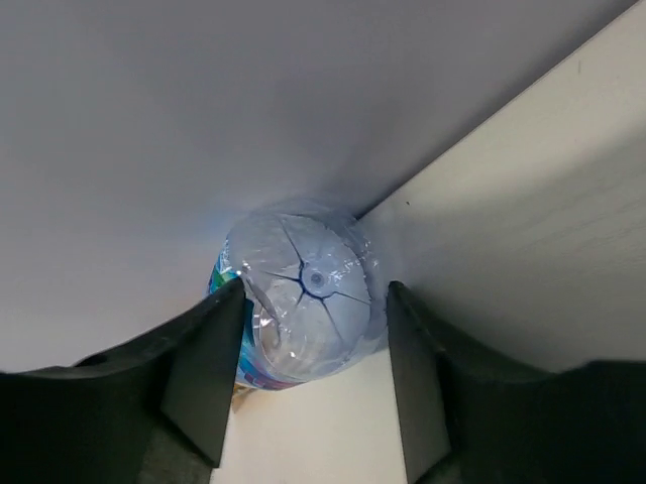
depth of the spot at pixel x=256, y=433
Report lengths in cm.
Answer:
35.3 cm
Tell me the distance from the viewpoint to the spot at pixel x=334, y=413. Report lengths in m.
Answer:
0.207 m
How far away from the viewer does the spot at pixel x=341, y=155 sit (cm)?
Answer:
12.2 cm
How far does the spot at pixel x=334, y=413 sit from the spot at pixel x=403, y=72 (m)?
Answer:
0.174 m
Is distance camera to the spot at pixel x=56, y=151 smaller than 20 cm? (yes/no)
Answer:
Yes
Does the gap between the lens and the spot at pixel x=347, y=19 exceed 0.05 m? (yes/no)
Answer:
Yes
